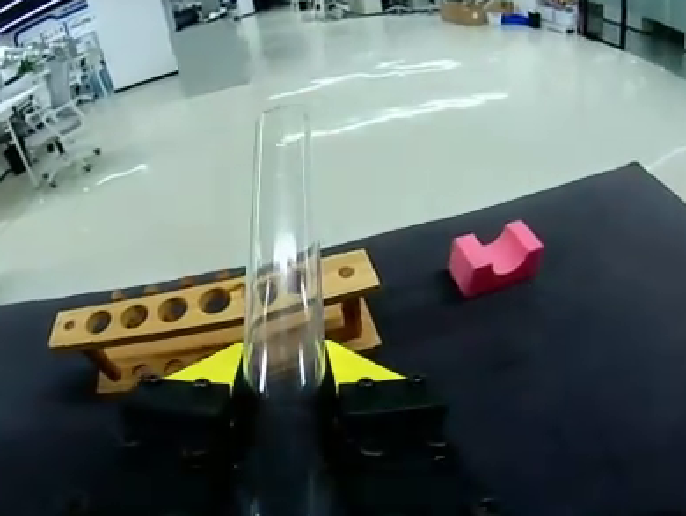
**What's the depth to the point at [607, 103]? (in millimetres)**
2612 mm or so.

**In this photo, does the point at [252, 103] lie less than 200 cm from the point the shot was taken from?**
No.

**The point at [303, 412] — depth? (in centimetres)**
Approximately 9 cm.

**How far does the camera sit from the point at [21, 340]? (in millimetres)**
It's 290 mm away.

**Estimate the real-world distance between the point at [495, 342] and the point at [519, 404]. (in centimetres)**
Looks like 6 cm.

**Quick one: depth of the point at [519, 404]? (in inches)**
The depth is 10 in.

